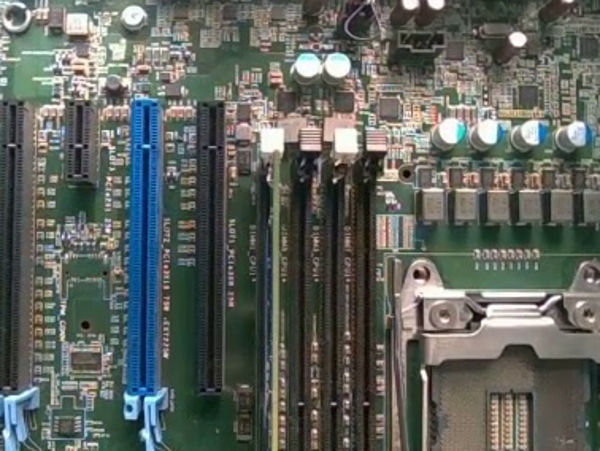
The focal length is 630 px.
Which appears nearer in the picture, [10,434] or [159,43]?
[10,434]

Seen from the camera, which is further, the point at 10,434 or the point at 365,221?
the point at 365,221

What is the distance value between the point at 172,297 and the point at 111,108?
64mm

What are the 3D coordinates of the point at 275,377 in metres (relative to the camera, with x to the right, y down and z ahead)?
(-0.008, 0.046, 0.190)

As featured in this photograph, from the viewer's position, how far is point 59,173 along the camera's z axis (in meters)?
0.197

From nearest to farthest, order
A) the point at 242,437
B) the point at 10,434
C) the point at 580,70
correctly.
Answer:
the point at 10,434 → the point at 242,437 → the point at 580,70

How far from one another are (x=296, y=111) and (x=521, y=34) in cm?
7.5

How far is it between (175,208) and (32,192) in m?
0.046

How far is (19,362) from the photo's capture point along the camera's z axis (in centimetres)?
18.6

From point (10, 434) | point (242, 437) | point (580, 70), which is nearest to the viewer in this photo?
point (10, 434)

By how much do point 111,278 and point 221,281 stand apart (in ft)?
0.117

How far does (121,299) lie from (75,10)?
3.79 inches

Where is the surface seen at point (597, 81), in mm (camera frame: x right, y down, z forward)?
(99, -48, 219)

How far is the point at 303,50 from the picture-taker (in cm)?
20.9

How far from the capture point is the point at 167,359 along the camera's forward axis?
0.197m

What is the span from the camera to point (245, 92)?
20.6cm

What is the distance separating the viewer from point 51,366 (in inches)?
7.58

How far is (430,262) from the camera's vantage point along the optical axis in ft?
0.683

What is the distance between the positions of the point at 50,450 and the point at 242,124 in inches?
4.78

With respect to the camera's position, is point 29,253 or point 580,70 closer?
point 29,253

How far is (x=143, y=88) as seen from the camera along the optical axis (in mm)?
201

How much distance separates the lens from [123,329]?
0.196 meters

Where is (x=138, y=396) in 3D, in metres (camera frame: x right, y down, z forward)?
(-0.049, 0.052, 0.185)
